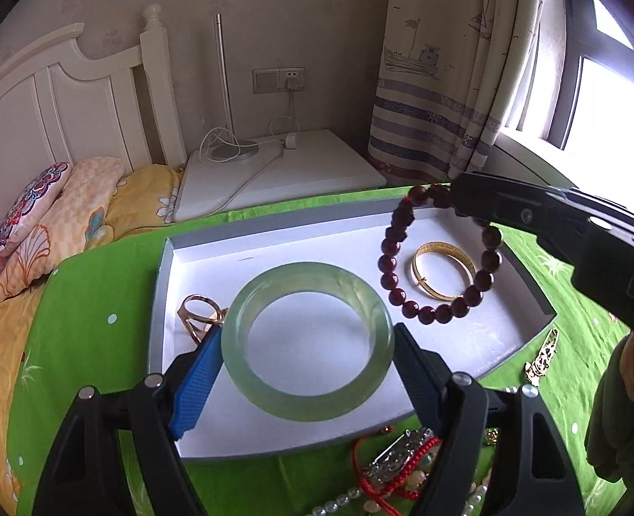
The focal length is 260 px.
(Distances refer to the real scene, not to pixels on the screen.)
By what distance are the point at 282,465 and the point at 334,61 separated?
0.989 m

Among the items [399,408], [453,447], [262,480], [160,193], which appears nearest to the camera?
[453,447]

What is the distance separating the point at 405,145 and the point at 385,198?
0.503 meters

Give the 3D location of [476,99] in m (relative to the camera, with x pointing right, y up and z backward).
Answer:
(0.362, 0.355, -0.419)

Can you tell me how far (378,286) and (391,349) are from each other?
10.0 centimetres

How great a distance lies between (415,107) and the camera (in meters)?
0.567

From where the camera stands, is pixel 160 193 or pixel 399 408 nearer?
pixel 399 408

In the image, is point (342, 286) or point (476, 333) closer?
point (342, 286)

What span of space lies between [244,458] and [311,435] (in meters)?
0.045

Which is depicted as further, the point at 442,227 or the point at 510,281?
the point at 442,227

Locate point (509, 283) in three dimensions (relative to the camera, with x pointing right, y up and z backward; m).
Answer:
(0.177, -0.023, -0.189)

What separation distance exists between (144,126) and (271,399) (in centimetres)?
90.7

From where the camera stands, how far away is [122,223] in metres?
0.511

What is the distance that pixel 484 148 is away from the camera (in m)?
0.432

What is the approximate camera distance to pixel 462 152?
0.484 m

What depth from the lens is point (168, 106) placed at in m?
0.597

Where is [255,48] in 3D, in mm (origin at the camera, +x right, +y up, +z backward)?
(-185, 662, -601)

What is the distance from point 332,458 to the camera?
11.3cm

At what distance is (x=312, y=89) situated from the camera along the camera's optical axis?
0.761 meters

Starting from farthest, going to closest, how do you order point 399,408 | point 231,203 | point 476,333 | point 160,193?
point 160,193
point 231,203
point 476,333
point 399,408

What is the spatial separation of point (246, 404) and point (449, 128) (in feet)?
2.371

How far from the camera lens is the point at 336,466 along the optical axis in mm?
109

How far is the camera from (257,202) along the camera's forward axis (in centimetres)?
56.1
